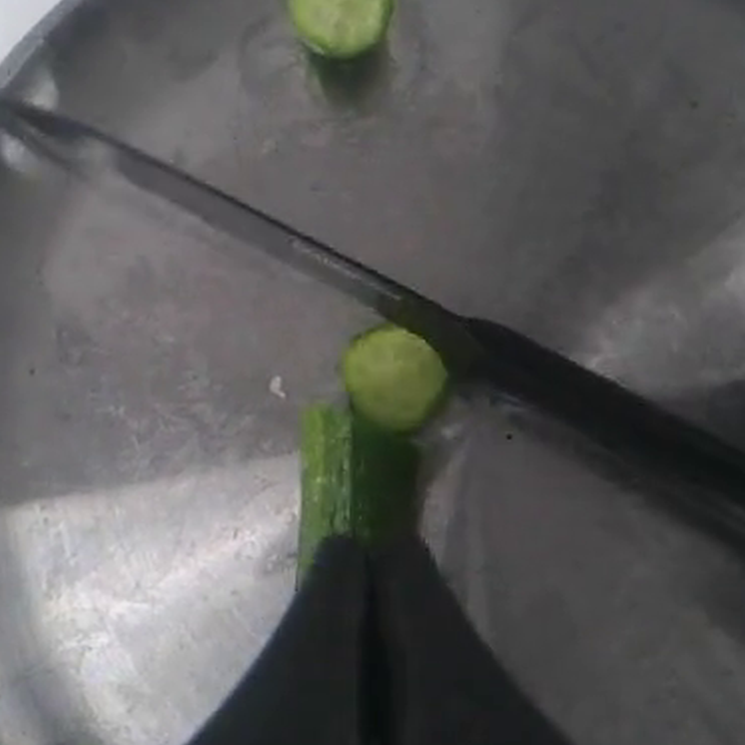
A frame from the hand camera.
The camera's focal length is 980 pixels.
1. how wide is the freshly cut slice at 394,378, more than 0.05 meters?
no
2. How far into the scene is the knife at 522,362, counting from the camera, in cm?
21.8 centimeters
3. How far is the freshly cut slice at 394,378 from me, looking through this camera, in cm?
20.4 centimeters
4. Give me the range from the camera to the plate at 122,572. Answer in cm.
21.1 centimeters
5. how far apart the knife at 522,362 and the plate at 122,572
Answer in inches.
3.9 inches
